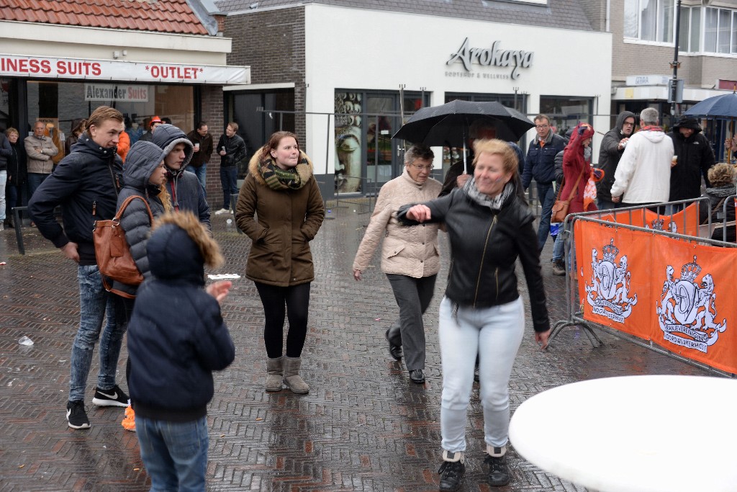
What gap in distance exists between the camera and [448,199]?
4637 mm

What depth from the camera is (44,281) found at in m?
10.3

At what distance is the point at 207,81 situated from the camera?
55.8ft

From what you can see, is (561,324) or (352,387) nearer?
(352,387)

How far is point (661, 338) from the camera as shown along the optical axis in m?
6.57

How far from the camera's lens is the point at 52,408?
19.1 ft

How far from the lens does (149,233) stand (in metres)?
4.87

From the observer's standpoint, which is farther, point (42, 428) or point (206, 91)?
point (206, 91)

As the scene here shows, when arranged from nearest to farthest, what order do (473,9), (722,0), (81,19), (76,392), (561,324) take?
(76,392) < (561,324) < (81,19) < (473,9) < (722,0)

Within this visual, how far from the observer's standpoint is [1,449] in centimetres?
509

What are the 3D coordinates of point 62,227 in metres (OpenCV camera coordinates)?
(-1.91, -0.11, 5.43)

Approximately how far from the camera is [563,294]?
975cm

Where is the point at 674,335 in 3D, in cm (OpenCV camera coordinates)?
(226, 66, 643)

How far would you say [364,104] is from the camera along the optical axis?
67.8 ft

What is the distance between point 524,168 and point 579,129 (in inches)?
49.8

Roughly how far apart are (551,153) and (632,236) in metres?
4.53

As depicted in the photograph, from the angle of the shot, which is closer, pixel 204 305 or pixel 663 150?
pixel 204 305

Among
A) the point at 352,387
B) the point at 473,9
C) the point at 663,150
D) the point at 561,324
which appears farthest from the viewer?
the point at 473,9

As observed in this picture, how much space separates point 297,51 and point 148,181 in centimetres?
1518

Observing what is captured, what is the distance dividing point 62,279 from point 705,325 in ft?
24.5

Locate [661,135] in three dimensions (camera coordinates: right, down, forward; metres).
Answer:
(3.31, -1.25, 9.80)

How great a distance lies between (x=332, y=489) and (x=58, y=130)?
12831mm

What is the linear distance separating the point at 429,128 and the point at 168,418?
12.5ft
